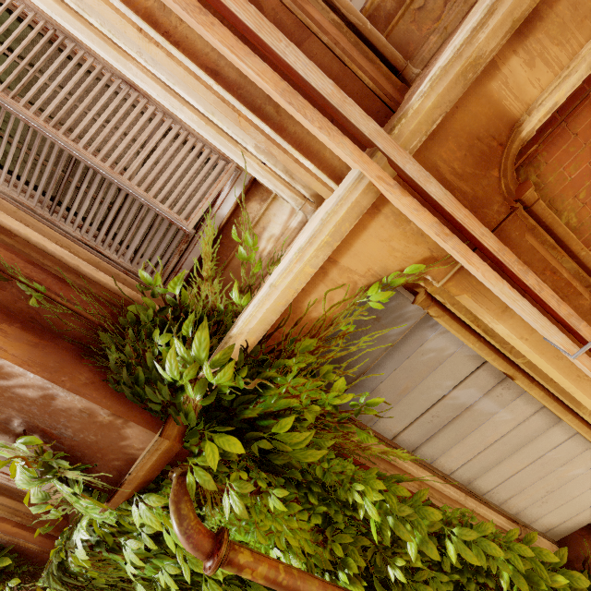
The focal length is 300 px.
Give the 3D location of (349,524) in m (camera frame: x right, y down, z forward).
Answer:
(0.49, 2.07, 2.66)

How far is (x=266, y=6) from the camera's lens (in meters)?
1.46

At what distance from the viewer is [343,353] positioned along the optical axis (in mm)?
2170

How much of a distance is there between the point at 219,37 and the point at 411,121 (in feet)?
3.18

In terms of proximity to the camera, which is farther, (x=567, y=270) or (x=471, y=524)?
(x=471, y=524)

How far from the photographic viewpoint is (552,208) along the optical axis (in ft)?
7.34

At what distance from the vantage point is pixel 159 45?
4.96 feet

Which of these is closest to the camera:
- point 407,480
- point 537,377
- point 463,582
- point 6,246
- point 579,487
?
point 6,246

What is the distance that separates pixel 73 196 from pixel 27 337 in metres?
1.06

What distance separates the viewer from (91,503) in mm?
2275

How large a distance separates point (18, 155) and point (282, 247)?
6.64ft

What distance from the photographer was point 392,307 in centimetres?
222

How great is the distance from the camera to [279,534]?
7.87 ft

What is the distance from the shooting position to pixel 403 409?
8.94 feet

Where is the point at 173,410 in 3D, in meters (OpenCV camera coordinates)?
(-0.89, 0.83, 2.14)

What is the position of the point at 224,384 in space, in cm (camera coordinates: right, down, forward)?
(-49, 61, 203)

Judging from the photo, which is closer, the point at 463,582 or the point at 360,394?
the point at 360,394

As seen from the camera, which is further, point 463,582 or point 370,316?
point 463,582

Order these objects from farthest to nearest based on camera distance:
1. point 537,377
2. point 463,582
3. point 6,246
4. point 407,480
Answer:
point 463,582
point 407,480
point 537,377
point 6,246

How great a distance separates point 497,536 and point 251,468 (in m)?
2.65

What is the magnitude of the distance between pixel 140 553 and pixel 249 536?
1.08 metres

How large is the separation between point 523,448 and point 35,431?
4199 millimetres

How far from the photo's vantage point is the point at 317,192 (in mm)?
1884
